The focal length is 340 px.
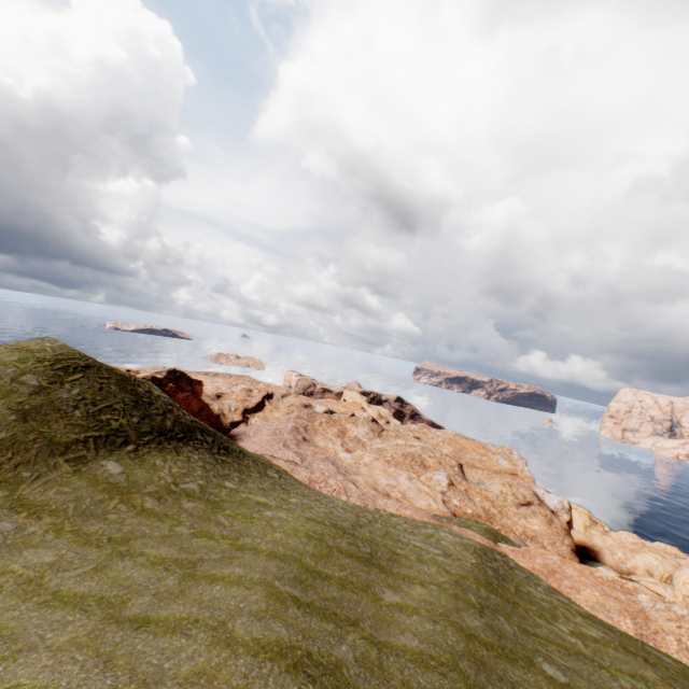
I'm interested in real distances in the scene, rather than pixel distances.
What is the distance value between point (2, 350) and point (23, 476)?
447 inches

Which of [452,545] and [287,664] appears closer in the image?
[287,664]

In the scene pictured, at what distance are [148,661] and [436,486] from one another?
120 ft

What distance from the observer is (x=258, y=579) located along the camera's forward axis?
11.6 metres

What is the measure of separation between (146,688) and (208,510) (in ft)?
40.6

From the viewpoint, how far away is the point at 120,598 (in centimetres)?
958

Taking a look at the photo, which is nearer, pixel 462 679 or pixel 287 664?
pixel 287 664

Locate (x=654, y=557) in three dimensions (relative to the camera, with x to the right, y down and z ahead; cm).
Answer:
(3616, 2484, 4025)

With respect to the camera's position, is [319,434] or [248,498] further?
[319,434]

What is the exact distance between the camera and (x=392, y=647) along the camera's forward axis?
32.3ft

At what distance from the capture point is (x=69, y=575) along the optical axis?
410 inches

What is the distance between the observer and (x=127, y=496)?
16.5m

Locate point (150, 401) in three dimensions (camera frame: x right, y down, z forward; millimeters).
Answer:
(-14357, 4176, 25453)

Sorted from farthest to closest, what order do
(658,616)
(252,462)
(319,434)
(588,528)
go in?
(588,528) > (319,434) > (252,462) > (658,616)

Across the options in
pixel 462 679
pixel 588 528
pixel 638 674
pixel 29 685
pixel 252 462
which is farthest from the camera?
pixel 588 528

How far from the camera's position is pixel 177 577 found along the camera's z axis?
11266mm

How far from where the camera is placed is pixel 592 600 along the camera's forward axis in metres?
21.4

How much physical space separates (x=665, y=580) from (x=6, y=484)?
1895 inches

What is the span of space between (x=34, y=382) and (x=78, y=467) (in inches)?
263

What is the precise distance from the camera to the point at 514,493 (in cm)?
4122

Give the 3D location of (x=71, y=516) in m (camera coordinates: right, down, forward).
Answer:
(-11.10, 6.98, 14.01)

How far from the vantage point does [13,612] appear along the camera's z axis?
8.39m

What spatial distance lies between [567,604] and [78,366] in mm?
33727
